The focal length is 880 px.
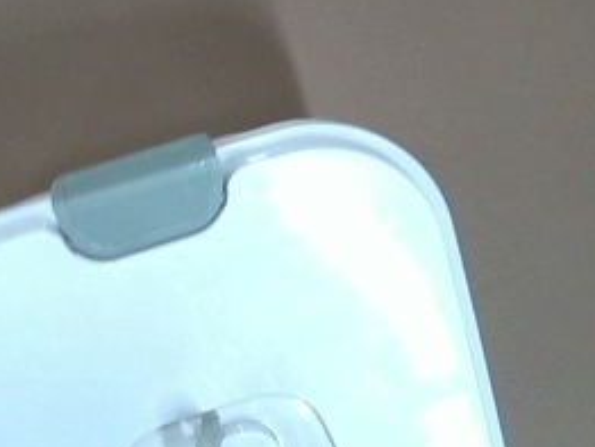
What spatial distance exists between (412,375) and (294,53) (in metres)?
0.196

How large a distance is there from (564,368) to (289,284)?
28.8 cm

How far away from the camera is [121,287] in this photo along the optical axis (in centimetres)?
33.9

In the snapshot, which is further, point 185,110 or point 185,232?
point 185,110

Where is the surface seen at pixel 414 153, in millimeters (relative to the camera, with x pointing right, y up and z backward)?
(66, 41, -517)

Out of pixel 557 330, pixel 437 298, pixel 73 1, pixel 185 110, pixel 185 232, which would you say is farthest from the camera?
pixel 557 330

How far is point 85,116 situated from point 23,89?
3.6cm

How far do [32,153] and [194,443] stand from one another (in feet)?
0.627

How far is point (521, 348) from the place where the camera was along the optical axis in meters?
0.567

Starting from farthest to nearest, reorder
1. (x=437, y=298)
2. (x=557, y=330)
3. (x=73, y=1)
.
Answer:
1. (x=557, y=330)
2. (x=73, y=1)
3. (x=437, y=298)

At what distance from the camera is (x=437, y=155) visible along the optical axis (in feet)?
1.708

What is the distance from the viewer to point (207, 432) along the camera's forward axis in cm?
36.6

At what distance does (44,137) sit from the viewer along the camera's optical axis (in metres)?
0.465

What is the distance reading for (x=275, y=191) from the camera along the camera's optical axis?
343mm

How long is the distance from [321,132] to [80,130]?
0.178m

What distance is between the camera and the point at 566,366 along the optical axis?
0.578 metres

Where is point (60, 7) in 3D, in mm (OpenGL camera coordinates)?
(-125, 114, -450)

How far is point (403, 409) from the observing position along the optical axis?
38.5cm

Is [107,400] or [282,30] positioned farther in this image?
[282,30]

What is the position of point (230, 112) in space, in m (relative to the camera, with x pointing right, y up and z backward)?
(-0.038, 0.062, -0.486)

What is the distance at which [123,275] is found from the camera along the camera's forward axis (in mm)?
338

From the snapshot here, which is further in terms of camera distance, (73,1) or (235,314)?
(73,1)

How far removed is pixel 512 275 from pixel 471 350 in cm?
17.5
